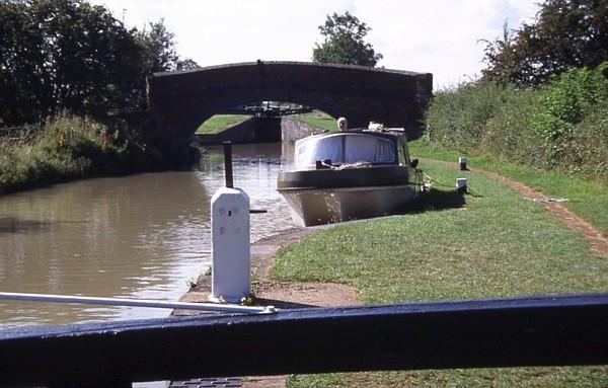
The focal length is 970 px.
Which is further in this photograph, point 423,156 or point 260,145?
point 260,145

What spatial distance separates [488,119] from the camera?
33781 mm

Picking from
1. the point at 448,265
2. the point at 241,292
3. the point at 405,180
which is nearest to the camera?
the point at 241,292

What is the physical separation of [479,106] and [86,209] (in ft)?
53.1

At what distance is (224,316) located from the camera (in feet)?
8.48

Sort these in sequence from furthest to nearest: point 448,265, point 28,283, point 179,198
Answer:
point 179,198 → point 28,283 → point 448,265

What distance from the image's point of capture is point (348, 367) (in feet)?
8.35

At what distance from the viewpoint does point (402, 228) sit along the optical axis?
43.8ft

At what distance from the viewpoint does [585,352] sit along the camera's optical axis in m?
2.52

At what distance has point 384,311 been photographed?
250 cm

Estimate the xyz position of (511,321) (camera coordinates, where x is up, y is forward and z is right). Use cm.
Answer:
(-33, 247, 53)

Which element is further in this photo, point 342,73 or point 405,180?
point 342,73

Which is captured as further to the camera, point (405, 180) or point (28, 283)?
point (405, 180)

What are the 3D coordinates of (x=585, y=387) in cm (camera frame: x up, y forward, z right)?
(-106, 530, 154)

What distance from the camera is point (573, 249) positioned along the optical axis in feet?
35.7

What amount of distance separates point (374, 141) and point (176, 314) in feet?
38.0

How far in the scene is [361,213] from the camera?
17.6 m

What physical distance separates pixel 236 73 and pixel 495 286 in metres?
39.7

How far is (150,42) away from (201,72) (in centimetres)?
1495

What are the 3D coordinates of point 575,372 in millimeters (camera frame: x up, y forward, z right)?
(-1027, 5566, 1562)

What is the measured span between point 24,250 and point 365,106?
32718 mm

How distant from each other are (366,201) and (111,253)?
4.77 metres

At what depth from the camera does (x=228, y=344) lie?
2.52 meters
